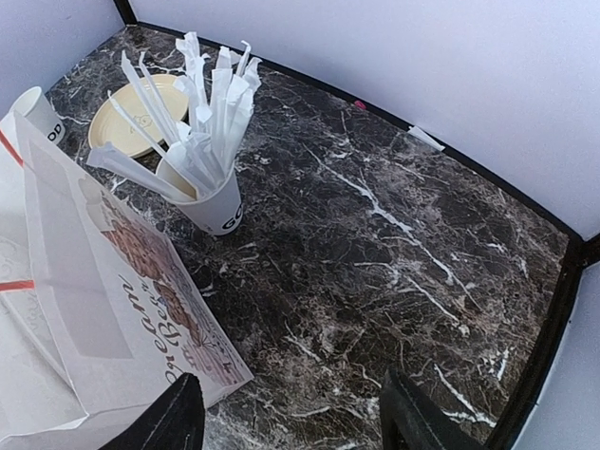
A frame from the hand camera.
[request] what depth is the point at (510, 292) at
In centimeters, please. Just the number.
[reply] 35.5
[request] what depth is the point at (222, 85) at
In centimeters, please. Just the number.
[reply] 22.6
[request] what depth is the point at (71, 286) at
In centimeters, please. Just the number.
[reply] 12.6
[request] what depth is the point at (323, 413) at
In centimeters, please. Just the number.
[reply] 31.4
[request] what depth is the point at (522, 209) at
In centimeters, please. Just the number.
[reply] 40.3
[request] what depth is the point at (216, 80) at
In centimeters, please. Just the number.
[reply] 22.3
